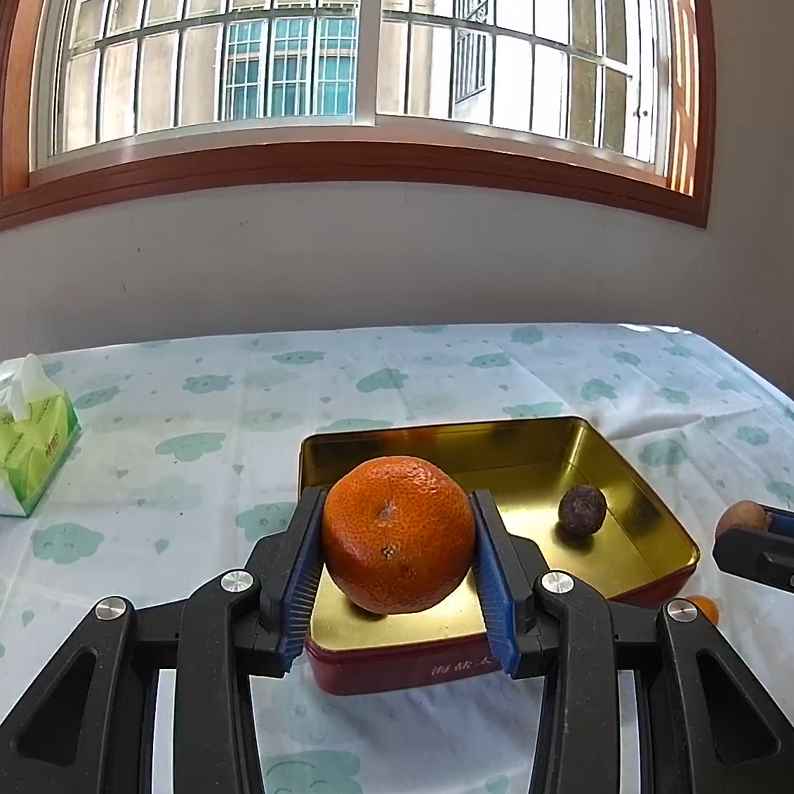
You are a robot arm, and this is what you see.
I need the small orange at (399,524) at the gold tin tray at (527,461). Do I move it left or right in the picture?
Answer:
Right
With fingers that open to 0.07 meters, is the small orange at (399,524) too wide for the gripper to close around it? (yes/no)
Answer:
No
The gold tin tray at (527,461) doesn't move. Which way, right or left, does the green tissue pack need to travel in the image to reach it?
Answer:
Right
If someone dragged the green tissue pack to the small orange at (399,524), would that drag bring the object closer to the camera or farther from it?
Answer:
Closer
